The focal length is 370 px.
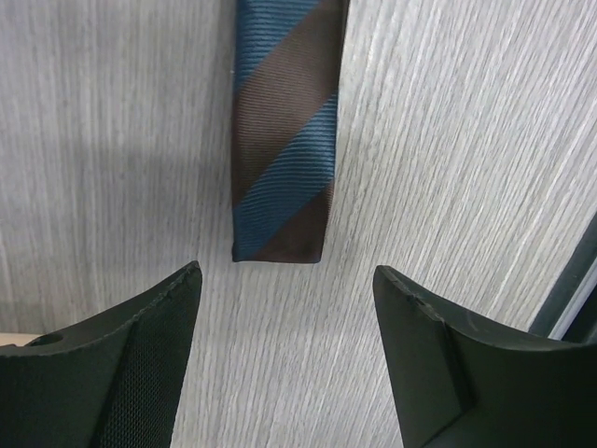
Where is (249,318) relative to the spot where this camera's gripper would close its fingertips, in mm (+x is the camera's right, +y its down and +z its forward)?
(-21, 27, 28)

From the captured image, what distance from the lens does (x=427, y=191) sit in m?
0.16

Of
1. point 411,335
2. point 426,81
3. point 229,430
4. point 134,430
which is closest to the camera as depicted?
point 134,430

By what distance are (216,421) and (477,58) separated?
21.8 cm

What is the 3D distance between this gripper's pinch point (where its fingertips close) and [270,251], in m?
0.01

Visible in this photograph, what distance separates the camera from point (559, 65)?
0.465ft

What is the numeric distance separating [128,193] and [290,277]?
7.8 cm

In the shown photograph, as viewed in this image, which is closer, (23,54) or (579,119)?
(23,54)

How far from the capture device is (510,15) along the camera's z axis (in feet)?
0.43

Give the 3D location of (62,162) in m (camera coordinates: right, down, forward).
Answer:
(-0.090, -0.024, 0.138)

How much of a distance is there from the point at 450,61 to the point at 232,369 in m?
0.17

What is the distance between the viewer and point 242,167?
0.12 m

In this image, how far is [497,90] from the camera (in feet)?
0.47

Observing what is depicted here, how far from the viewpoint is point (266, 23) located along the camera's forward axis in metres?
0.11

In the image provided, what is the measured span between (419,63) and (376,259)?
8.4 centimetres

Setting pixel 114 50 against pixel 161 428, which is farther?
pixel 114 50

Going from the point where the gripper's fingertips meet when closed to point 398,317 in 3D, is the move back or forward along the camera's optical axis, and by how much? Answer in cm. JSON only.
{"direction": "back", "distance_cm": 3.2}

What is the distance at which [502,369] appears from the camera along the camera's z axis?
6.2 centimetres

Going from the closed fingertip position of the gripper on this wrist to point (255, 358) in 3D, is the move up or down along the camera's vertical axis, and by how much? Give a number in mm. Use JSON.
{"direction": "down", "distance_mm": 50}

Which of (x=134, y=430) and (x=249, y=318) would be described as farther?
(x=249, y=318)

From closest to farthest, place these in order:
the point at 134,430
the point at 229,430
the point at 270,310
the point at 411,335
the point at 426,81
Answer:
1. the point at 134,430
2. the point at 411,335
3. the point at 426,81
4. the point at 270,310
5. the point at 229,430

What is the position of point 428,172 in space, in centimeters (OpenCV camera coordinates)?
(5.5, -2.3, 15.5)

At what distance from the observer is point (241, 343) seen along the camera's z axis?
183 millimetres

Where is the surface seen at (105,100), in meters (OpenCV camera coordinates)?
(-0.070, -0.045, 0.131)

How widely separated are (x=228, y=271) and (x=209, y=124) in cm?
6.5

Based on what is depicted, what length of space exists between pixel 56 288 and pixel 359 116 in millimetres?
149

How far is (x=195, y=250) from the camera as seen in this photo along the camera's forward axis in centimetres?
15.9
